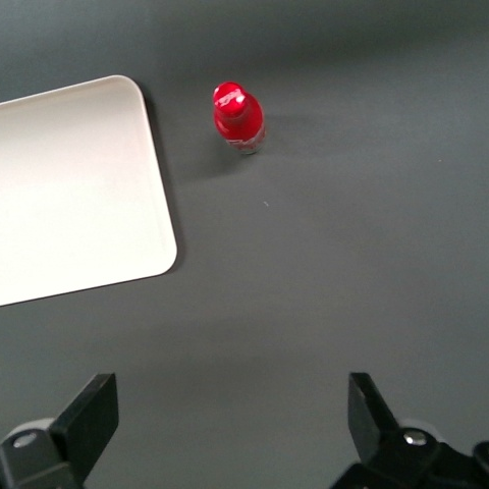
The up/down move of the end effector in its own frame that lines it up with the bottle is 143 mm up.
